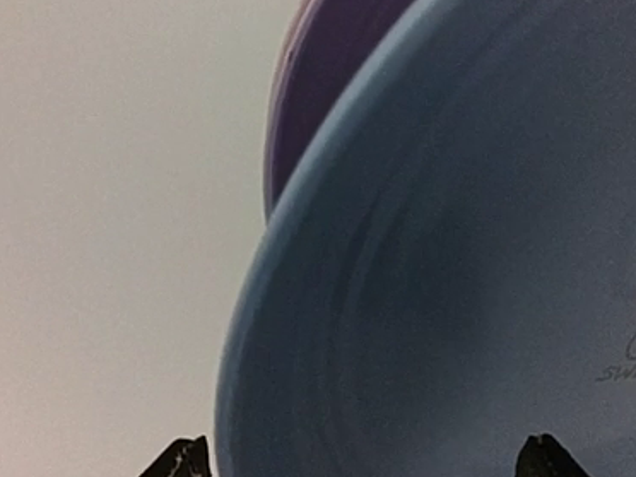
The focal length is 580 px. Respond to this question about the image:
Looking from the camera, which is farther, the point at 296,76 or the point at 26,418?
the point at 26,418

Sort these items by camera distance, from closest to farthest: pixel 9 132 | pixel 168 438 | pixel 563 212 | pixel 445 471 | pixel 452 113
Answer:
pixel 452 113 → pixel 563 212 → pixel 445 471 → pixel 168 438 → pixel 9 132

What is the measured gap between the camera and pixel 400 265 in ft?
0.263

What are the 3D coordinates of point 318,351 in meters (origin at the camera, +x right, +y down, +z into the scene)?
(0.000, 0.016, 0.080)

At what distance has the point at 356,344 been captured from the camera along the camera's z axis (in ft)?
0.280

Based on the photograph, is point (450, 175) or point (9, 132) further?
point (9, 132)

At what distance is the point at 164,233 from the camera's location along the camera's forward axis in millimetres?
389

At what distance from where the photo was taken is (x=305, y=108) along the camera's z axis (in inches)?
4.86

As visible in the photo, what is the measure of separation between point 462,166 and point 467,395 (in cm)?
5.7

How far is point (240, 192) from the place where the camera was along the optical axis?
0.397 m

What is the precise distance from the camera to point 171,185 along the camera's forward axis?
405 mm

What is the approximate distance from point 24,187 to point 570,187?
428 mm

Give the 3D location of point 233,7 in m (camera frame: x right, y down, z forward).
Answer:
(-0.077, -0.200, 0.480)

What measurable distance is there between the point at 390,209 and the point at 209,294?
309mm

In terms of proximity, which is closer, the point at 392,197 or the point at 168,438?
the point at 392,197

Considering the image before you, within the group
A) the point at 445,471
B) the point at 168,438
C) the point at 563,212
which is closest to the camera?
the point at 563,212

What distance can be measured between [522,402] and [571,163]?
0.060m

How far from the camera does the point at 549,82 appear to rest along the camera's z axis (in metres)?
0.067

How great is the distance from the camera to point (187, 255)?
38.0 cm

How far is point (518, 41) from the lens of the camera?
0.059 metres

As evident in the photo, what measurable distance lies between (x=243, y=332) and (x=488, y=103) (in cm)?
3.9

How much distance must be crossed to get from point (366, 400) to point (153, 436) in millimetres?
274

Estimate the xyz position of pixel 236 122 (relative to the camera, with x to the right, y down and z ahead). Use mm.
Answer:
(-61, -85, 424)
